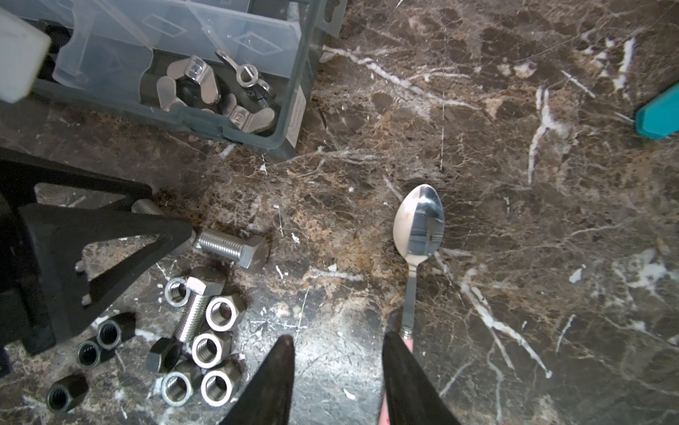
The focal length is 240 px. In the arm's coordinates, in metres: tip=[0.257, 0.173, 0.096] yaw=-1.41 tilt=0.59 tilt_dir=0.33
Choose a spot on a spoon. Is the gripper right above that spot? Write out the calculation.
Spoon: at (418, 222)
Spot straight below the gripper: (349, 294)
Offset right in the image ≈ 0.048 m
Offset up in the image ≈ 0.050 m
Image right, in the arm's axes = (cos(yaw), sin(yaw)) = (cos(-1.41), sin(-1.41)) = (0.160, -0.987)
Image up, in the arm's axes = (-sin(yaw), cos(yaw)) = (0.987, 0.160)
Move = offset right * image right + offset up * image up = 0.048 * (0.160, -0.987) + 0.050 * (0.987, 0.160) = (0.057, -0.039) m
New position = tip + move = (0.257, 0.173) + (0.057, -0.039) = (0.314, 0.134) m
Length of the move = sqrt(0.057^2 + (-0.039)^2) = 0.069 m
Lined up (within 0.02 m)? 0.069 >= 0.02, so no
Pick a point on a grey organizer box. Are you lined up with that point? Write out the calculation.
Grey organizer box: at (107, 59)
Spot straight below the gripper: (349, 294)
Offset right in the image ≈ -0.173 m
Offset up in the image ≈ 0.161 m
Image right, in the arm's axes = (cos(yaw), sin(yaw)) = (cos(-1.41), sin(-1.41)) = (0.160, -0.987)
Image up, in the arm's axes = (-sin(yaw), cos(yaw)) = (0.987, 0.160)
Move = offset right * image right + offset up * image up = -0.173 * (0.160, -0.987) + 0.161 * (0.987, 0.160) = (0.131, 0.197) m
New position = tip + move = (0.257, 0.173) + (0.131, 0.197) = (0.388, 0.370) m
Length of the move = sqrt(0.131^2 + 0.197^2) = 0.237 m
Lined up (within 0.02 m)? 0.237 >= 0.02, so no
